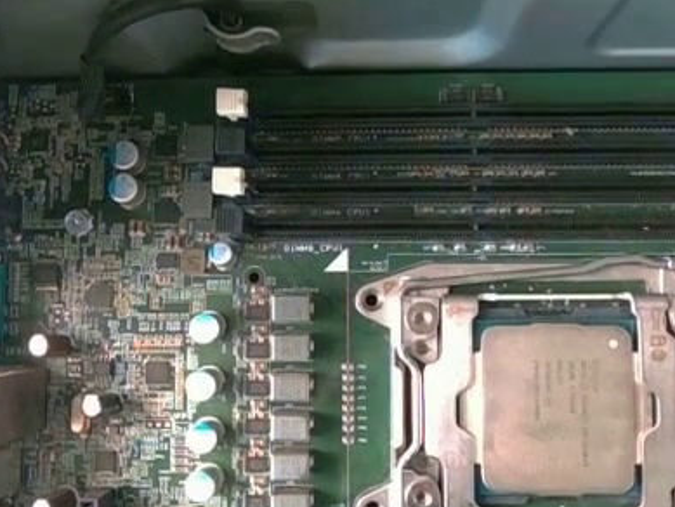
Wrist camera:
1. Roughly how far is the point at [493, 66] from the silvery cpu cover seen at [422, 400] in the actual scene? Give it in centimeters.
The point at [493, 66] and the silvery cpu cover seen at [422, 400] sit about 9.3 centimeters from each other.
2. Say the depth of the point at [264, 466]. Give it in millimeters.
The range from the camera to the point at [264, 466] is 182 millimeters.
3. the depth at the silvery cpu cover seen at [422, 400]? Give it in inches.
The silvery cpu cover seen at [422, 400] appears at a camera distance of 7.0 inches.
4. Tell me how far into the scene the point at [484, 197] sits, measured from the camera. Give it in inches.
Relative to the camera, the point at [484, 197] sits at a depth of 7.3 inches.
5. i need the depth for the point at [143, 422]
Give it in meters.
From the viewpoint of this photo, the point at [143, 422] is 0.185 meters away.
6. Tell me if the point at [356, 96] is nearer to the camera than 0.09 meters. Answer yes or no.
no
